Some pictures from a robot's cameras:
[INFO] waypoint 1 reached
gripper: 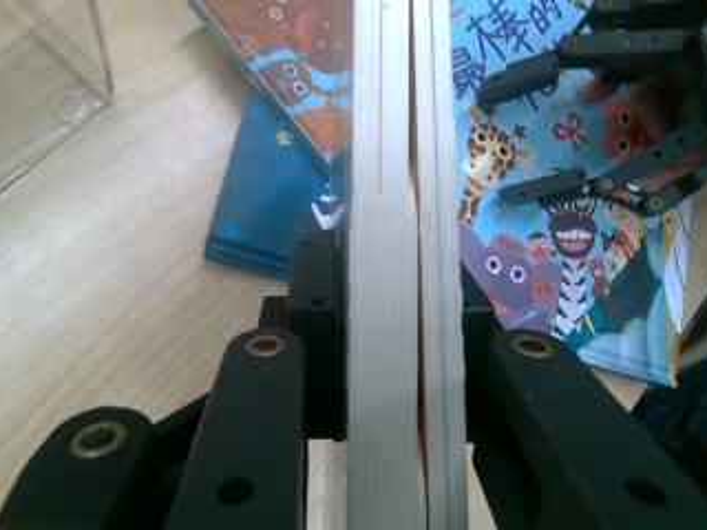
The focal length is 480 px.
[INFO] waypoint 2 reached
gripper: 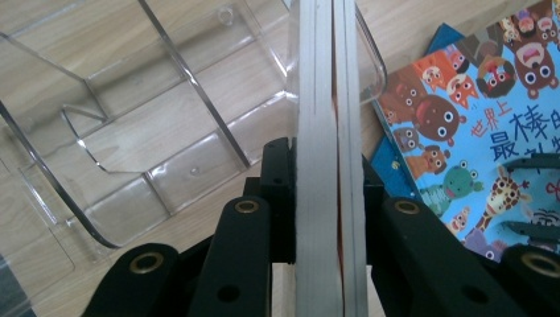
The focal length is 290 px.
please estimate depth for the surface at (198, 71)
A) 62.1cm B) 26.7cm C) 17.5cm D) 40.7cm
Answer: B) 26.7cm
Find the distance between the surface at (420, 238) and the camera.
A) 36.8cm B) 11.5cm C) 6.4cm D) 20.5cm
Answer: C) 6.4cm
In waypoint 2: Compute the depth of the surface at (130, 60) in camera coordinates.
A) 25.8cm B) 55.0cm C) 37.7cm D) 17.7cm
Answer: A) 25.8cm
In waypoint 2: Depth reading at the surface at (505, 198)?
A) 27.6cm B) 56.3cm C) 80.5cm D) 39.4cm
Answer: A) 27.6cm
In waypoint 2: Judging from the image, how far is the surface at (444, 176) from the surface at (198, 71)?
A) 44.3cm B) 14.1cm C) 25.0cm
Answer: C) 25.0cm
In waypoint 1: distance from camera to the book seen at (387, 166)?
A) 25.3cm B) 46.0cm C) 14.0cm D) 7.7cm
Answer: D) 7.7cm
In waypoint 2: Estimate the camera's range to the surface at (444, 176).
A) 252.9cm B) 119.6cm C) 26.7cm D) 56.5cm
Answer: C) 26.7cm
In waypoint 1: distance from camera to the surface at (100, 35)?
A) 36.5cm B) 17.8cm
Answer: B) 17.8cm
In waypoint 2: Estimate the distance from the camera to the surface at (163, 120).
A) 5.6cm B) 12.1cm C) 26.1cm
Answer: C) 26.1cm
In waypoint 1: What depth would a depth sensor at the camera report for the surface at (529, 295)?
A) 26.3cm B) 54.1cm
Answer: A) 26.3cm
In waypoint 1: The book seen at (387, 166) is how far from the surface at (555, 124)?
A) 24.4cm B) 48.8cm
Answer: A) 24.4cm
